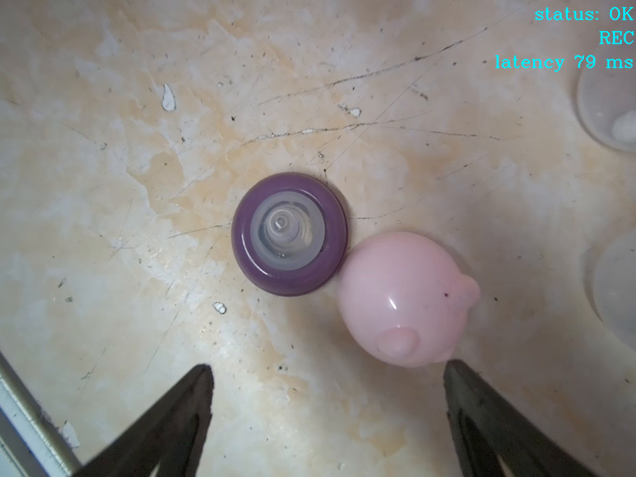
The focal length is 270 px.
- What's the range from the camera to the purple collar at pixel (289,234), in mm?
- ~137 millimetres
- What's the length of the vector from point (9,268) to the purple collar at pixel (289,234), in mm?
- ~166 millimetres
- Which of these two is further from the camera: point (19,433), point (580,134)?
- point (580,134)
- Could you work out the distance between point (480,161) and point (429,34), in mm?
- ~90 millimetres
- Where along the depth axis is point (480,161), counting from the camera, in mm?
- ~175 millimetres
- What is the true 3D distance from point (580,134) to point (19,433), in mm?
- ~385 millimetres
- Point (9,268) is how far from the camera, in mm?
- ~160 millimetres
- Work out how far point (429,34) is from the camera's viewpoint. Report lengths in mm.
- ~181 millimetres
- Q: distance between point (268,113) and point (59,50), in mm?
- ~135 millimetres
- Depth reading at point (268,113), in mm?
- ~172 millimetres
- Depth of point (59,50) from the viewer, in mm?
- ~171 millimetres
